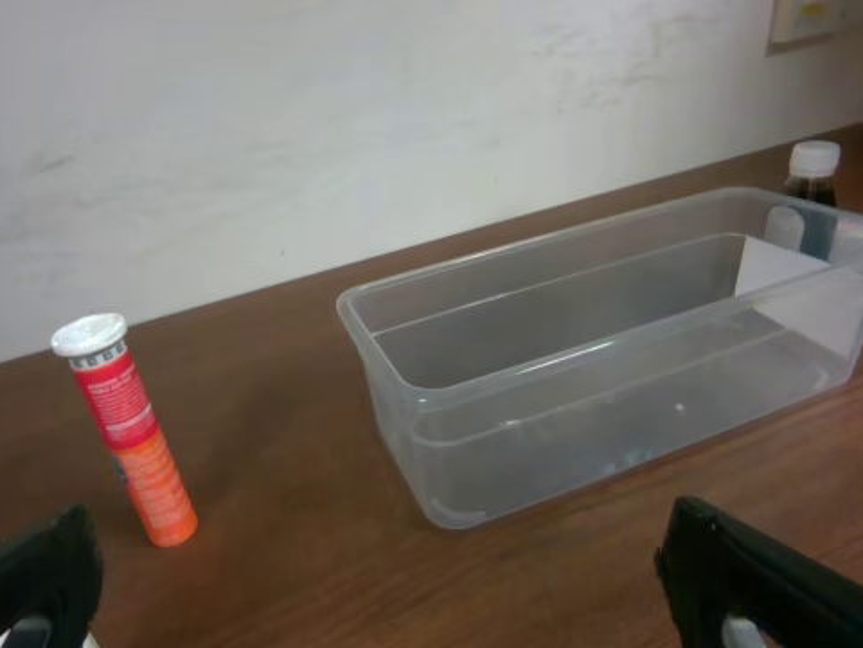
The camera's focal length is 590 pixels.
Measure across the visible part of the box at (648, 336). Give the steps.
Actual size ≈ 15.7 cm
Edges: (609, 218), (685, 445)
Size in pixels = √((685 − 609)² + (445 − 218)²) = 239 px
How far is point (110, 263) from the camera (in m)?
0.590
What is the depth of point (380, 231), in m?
0.682
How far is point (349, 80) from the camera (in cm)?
60.1
